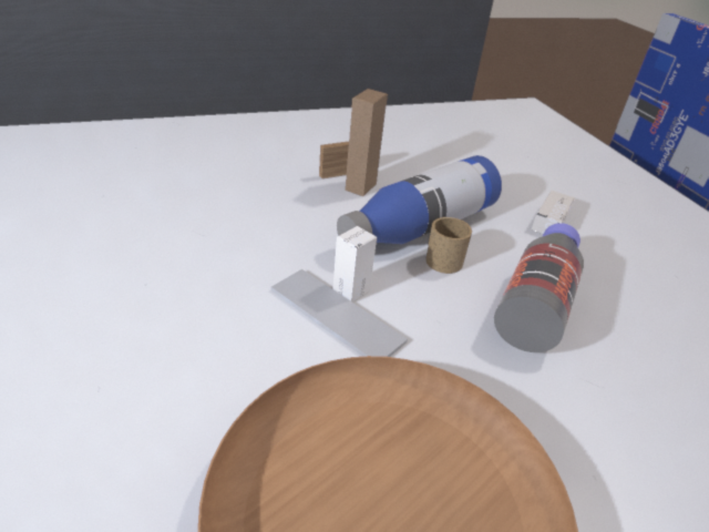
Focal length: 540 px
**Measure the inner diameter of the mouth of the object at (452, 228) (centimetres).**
2.9 centimeters

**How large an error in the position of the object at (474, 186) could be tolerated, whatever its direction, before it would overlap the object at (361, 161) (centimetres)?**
4.3 centimeters

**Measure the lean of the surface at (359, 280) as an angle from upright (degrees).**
0°

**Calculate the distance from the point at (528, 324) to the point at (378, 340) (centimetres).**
10.2 centimeters

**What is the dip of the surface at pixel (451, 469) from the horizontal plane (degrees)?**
0°

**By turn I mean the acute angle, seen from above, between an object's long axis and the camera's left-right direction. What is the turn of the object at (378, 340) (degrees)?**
42°

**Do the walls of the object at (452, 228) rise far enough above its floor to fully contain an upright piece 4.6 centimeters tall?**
nope

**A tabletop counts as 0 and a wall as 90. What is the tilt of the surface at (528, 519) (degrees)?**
24°

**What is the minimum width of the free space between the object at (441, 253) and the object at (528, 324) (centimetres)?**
4.1 centimeters

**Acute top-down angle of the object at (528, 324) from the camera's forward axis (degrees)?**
24°

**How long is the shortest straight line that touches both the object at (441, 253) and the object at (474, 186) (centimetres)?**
0.7 centimeters

